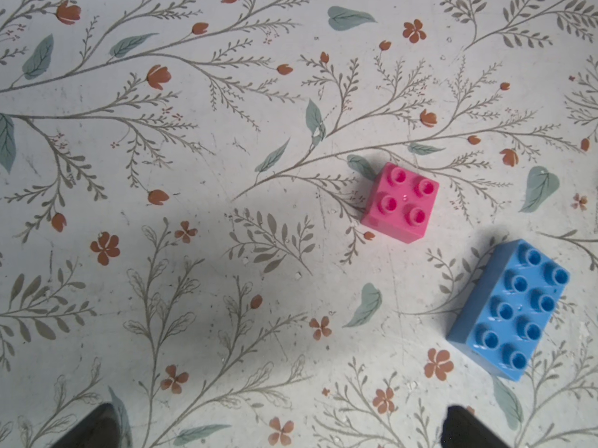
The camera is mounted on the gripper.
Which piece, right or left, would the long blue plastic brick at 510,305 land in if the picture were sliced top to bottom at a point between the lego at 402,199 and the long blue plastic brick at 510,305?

right

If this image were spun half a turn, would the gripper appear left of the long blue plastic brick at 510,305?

no

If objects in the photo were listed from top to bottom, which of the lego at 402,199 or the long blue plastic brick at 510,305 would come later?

the long blue plastic brick

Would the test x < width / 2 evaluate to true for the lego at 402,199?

no

